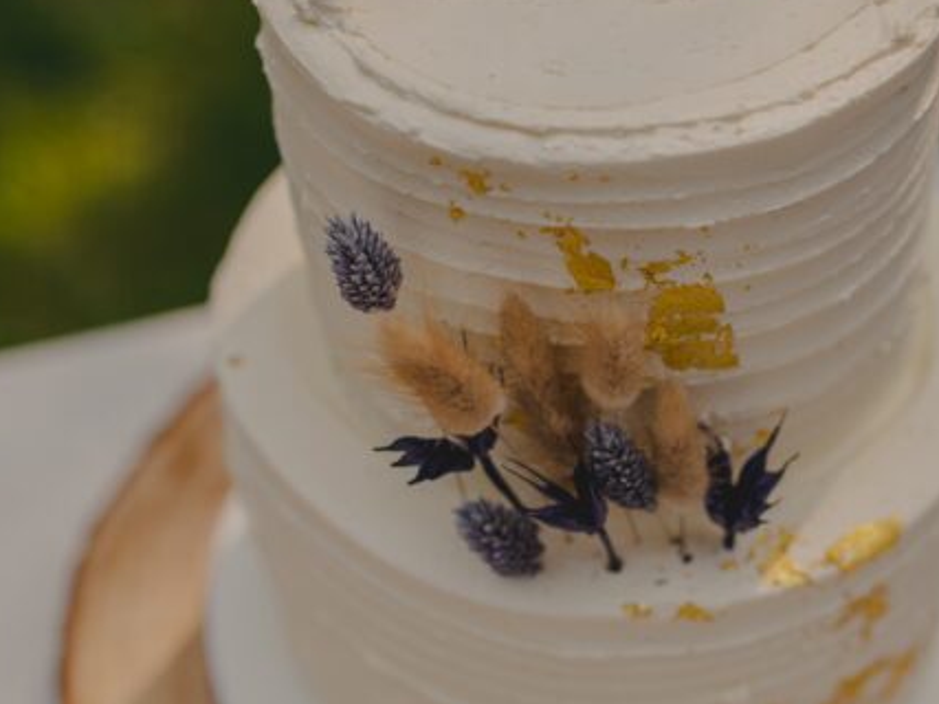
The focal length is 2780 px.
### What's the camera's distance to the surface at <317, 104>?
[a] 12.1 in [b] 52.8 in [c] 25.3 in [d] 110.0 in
[c]

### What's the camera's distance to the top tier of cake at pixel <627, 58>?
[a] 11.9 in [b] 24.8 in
[b]

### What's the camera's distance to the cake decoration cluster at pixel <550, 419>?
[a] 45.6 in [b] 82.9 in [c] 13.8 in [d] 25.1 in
[d]

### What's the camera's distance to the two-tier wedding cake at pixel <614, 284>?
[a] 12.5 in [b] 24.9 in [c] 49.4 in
[b]

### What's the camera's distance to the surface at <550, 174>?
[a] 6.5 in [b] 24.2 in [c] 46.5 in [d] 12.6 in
[b]

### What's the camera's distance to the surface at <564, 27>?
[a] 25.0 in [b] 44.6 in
[a]

